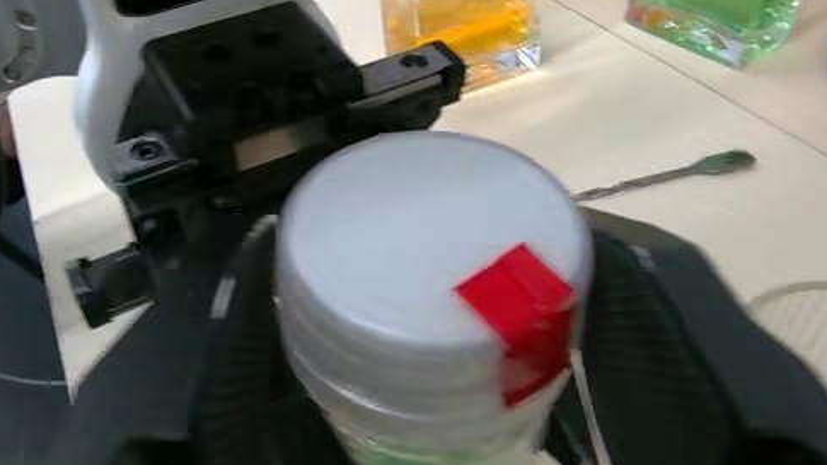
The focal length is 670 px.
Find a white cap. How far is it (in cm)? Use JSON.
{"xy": [406, 213], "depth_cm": 8.5}
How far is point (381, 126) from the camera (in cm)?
14.2
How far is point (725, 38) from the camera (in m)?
0.402
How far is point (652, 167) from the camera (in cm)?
34.9
